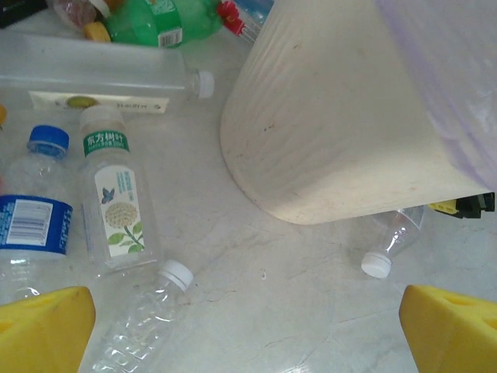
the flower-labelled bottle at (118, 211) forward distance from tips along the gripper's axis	0.14m
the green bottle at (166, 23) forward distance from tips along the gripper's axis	0.30m
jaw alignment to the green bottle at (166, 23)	left by 0.08m / up by 0.09m
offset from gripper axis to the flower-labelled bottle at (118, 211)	left by 0.10m / down by 0.05m
